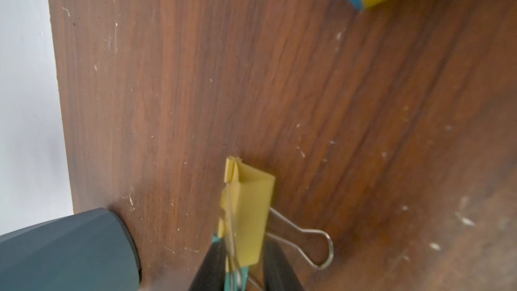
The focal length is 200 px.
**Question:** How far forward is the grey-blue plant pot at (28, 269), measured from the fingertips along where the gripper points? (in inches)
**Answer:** approximately 1.4 in

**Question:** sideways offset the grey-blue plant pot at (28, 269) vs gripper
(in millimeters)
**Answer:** left: 164 mm

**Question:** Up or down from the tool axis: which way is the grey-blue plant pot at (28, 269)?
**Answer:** down

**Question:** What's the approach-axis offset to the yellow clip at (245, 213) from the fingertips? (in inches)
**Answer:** approximately 0.4 in

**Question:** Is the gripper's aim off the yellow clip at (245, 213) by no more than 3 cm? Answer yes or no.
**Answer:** yes

